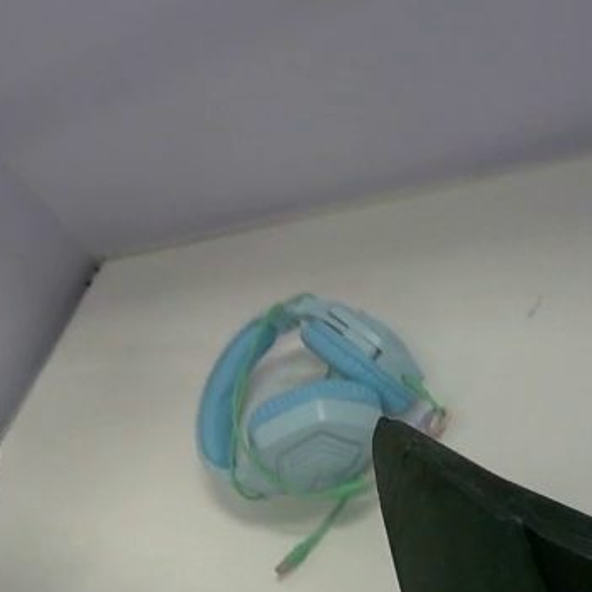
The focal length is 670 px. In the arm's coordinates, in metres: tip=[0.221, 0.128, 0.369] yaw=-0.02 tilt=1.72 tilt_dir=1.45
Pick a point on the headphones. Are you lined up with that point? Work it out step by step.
Headphones: at (312, 421)
Spot straight below the gripper: below the picture
Gap right in the picture ≈ -0.060 m
Gap up in the picture ≈ 0.236 m
Picture right, in the arm's axes = (cos(yaw), sin(yaw)) = (cos(-0.02), sin(-0.02)) = (1.000, -0.020)
Picture up, in the arm's axes = (-sin(yaw), cos(yaw)) = (0.020, 1.000)
Move = gap right × picture right + gap up × picture up = -0.060 × (1.000, -0.020) + 0.236 × (0.020, 1.000) = (-0.055, 0.237) m
Goal = tip + move = (0.221, 0.128) + (-0.055, 0.237) = (0.166, 0.365) m
Length of the move = √((-0.055)² + 0.237²) = 0.243 m
Lined up (within 0.02 m)? 0.243 ≥ 0.02, so no
